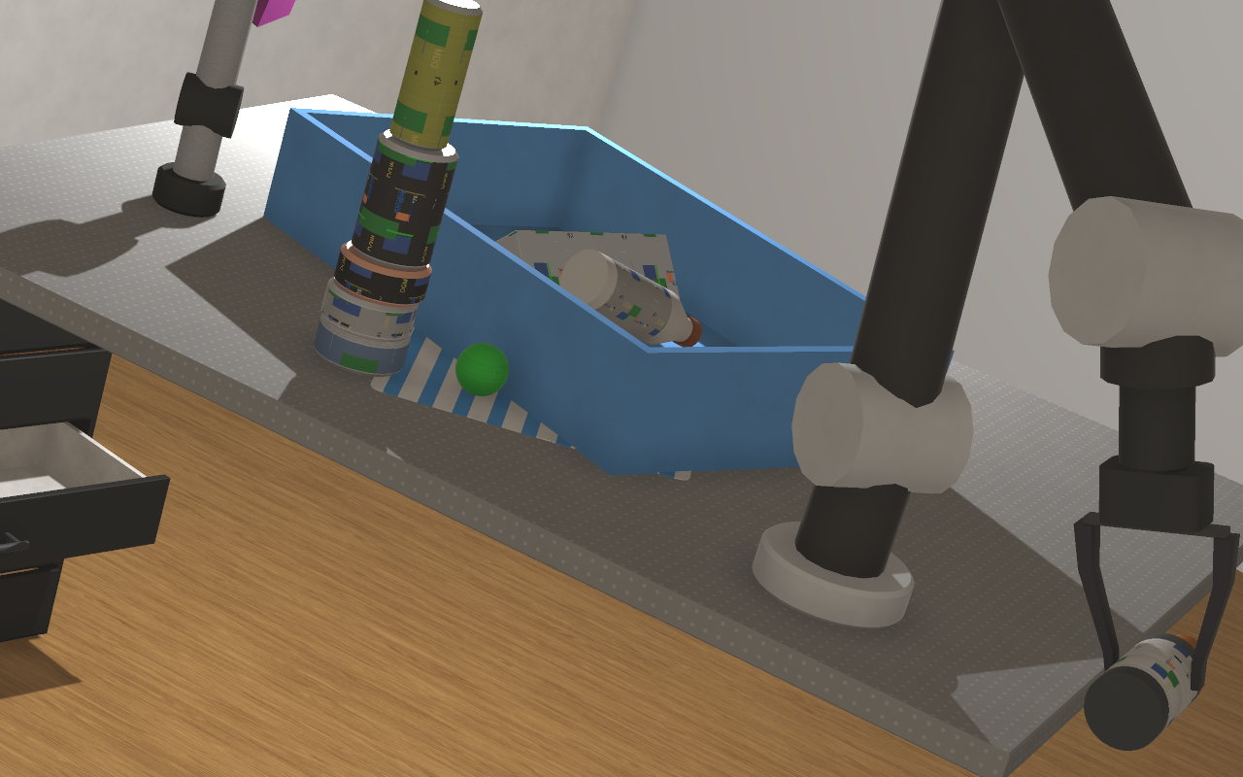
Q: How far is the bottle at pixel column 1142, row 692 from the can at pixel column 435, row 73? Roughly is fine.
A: around 0.9 m
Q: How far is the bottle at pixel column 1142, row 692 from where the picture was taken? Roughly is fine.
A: around 1.9 m
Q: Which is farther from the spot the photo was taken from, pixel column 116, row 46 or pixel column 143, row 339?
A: pixel column 116, row 46
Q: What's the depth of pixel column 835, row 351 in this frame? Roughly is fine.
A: around 2.6 m
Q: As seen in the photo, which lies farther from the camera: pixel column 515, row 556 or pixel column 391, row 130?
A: pixel column 515, row 556
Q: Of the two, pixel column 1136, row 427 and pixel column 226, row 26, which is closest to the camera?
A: pixel column 1136, row 427
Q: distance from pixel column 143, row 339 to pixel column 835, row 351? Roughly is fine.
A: around 0.6 m
